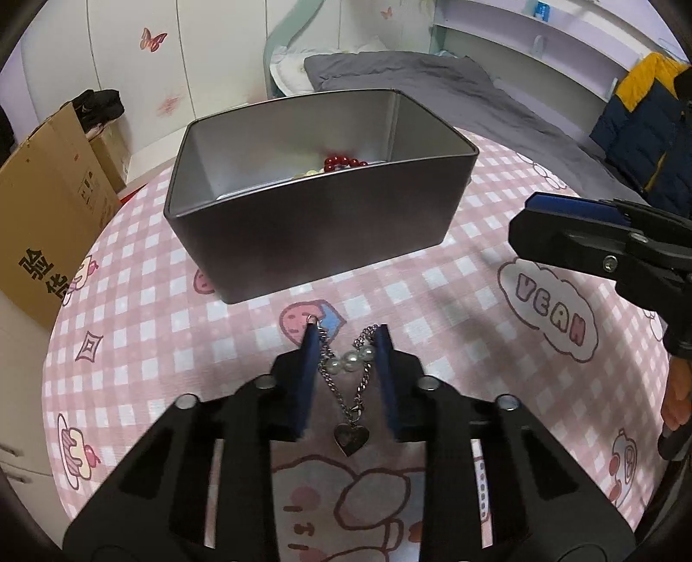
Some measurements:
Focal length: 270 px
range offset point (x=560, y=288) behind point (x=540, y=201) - 41 millimetres
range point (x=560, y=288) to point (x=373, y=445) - 159 millimetres
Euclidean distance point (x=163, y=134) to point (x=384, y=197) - 1323 millimetres
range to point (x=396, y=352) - 93 millimetres
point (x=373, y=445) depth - 97 millimetres
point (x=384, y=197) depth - 111 millimetres
